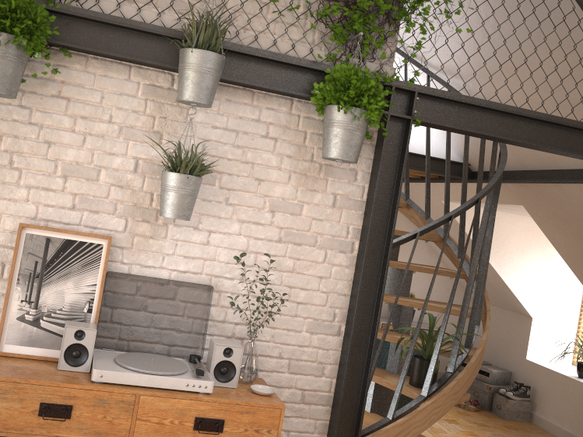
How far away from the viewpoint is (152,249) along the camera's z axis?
10.7 ft

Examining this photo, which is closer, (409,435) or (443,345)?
(409,435)

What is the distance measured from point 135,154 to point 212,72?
0.54 meters

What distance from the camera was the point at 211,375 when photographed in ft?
10.1

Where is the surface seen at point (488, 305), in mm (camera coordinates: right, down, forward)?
(1308, 576, 4673)

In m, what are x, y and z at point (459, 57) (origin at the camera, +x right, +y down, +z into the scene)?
(1.26, -1.21, 5.18)

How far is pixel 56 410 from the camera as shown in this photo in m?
2.72

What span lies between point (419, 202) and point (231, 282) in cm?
506

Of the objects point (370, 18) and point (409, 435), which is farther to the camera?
point (409, 435)

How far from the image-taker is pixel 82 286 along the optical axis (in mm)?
3096

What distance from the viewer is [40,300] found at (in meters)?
3.04

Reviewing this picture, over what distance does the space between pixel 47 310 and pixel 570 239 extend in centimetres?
445

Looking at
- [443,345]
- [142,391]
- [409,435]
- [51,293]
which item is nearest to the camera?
[142,391]

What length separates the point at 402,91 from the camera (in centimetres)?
352

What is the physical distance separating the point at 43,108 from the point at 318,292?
1593 mm

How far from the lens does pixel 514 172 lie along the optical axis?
19.0 ft

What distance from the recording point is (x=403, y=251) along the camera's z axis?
880 centimetres

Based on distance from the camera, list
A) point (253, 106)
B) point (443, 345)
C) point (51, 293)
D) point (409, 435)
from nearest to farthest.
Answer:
point (51, 293)
point (253, 106)
point (409, 435)
point (443, 345)

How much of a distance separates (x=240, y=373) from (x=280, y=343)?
12.3 inches

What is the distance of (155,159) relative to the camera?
3230mm

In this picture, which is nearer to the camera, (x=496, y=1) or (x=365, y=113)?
(x=365, y=113)

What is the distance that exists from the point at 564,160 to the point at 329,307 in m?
2.54

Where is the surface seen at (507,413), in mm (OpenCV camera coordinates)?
(2286, 2068, 7509)
